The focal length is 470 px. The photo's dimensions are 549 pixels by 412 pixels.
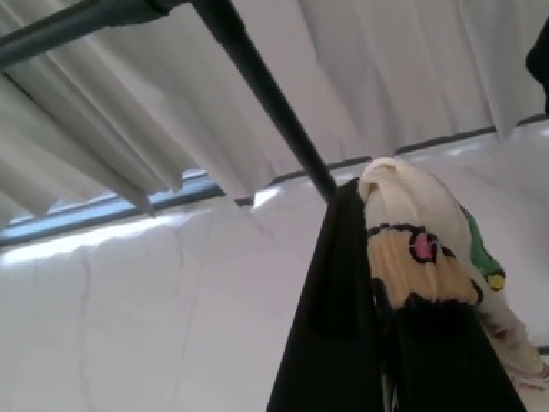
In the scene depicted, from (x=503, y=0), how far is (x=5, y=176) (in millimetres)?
1851

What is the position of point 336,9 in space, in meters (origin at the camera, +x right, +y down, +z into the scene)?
(0.163, -0.505, 1.176)

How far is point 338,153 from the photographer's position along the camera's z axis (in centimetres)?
160.4

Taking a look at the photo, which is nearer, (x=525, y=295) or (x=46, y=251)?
(x=525, y=295)

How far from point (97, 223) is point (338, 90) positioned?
4.060 ft

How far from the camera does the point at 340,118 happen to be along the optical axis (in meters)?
1.46

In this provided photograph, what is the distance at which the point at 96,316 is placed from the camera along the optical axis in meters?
1.80

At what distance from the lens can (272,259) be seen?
1.57 meters

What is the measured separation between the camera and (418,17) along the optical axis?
117.7 cm

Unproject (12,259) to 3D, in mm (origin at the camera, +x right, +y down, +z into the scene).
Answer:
(-1173, 244, 2228)

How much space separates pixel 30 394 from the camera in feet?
5.72

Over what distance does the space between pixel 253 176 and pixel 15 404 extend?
1172 mm

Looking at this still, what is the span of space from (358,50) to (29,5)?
0.85m

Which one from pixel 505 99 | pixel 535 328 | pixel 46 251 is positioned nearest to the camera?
pixel 535 328

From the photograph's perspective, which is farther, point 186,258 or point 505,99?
point 186,258

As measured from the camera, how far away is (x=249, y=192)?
5.687 ft

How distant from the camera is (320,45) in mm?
1262

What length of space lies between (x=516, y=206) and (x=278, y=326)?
0.79 meters

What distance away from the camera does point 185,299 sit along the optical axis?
1.66 m

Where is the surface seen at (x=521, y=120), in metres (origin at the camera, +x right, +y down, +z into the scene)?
(0.775, -0.267, 1.371)

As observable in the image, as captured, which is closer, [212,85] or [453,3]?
[453,3]

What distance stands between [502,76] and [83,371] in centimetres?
166.9

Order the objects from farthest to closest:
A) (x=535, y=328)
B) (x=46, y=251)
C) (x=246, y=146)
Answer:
(x=46, y=251) → (x=246, y=146) → (x=535, y=328)
